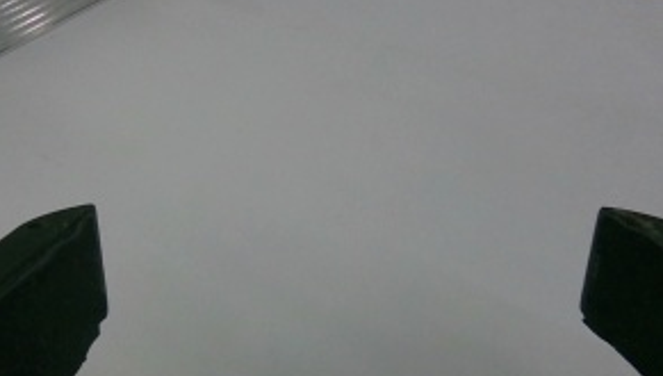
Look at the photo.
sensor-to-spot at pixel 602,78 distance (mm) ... 267
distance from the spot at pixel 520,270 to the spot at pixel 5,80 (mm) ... 274
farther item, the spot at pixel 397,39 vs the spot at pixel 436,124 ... spot at pixel 397,39
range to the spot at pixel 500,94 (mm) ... 257
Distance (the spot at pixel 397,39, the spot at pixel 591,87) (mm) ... 105
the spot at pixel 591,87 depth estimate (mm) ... 261
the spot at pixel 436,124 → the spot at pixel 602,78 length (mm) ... 98
